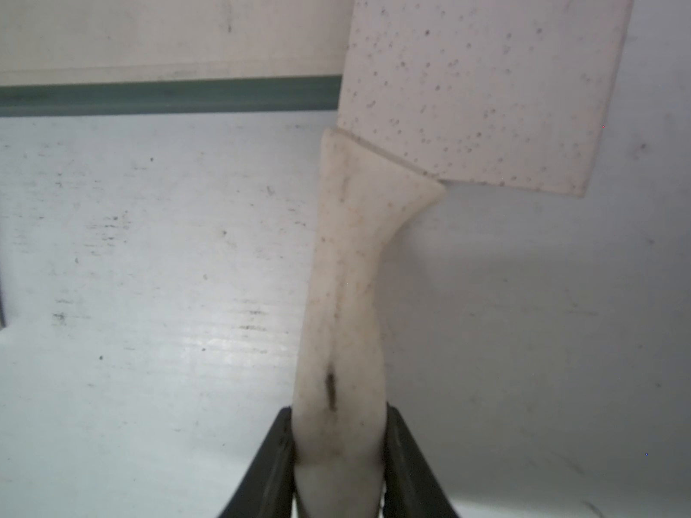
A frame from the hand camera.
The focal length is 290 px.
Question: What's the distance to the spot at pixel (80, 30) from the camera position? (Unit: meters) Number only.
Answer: 0.095

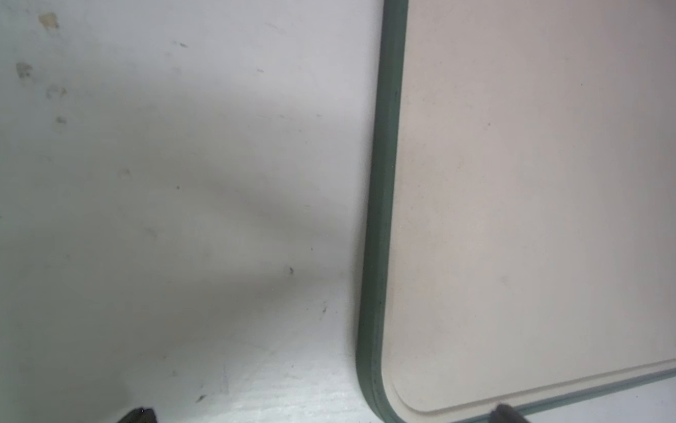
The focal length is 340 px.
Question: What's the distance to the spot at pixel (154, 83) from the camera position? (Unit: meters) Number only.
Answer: 0.103

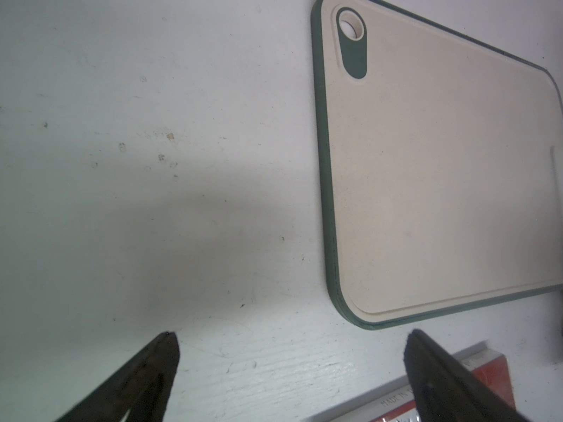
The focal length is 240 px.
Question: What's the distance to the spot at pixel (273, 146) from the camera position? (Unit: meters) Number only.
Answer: 0.175

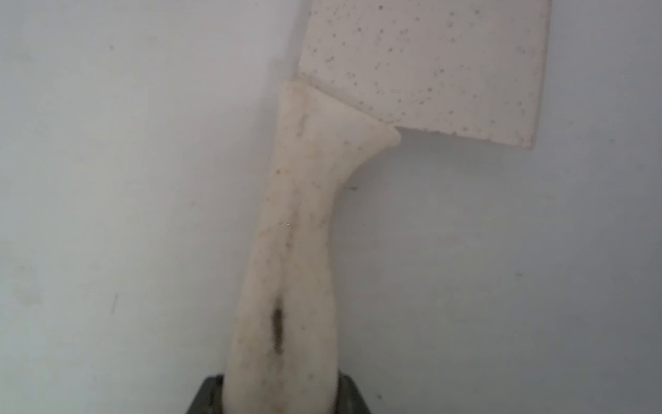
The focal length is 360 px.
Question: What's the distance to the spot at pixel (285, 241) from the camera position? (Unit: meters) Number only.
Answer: 0.087

